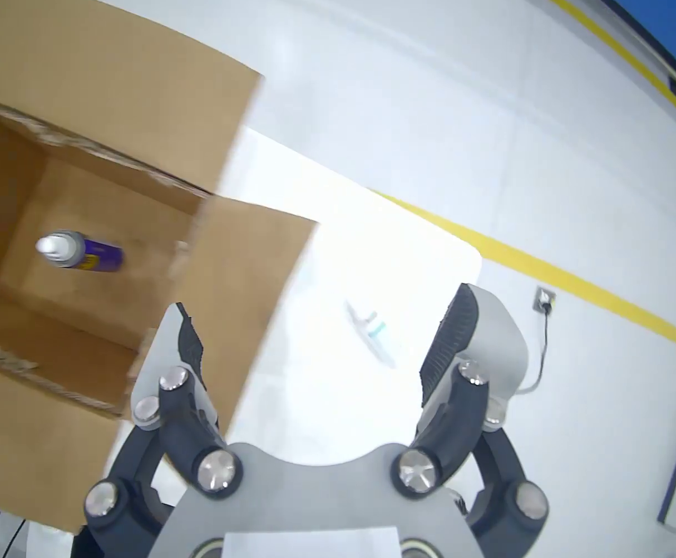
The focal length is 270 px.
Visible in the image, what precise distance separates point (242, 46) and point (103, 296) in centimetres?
112.7

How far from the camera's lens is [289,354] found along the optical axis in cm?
42.9

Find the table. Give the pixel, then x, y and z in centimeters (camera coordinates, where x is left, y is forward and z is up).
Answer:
(327, 251), at (1.7, 44.2, 4.1)

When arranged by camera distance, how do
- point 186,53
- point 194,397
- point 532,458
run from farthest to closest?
point 532,458 > point 186,53 > point 194,397

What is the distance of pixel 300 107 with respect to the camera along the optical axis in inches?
40.65

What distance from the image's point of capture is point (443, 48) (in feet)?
3.883

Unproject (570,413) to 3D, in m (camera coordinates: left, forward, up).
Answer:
(-1.109, 1.252, -0.643)

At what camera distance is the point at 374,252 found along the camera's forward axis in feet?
1.504

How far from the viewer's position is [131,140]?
0.236 metres

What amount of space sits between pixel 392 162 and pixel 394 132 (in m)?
0.135

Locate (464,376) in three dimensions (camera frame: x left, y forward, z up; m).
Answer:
(-0.034, 0.073, -0.027)

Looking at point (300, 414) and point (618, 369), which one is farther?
point (618, 369)

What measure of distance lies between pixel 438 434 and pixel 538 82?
1.907m

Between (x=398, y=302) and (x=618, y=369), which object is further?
(x=618, y=369)

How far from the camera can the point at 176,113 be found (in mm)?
237

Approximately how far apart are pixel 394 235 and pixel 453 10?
1.512m

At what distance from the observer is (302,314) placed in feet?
1.422

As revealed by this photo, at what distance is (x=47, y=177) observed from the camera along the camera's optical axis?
0.339 meters
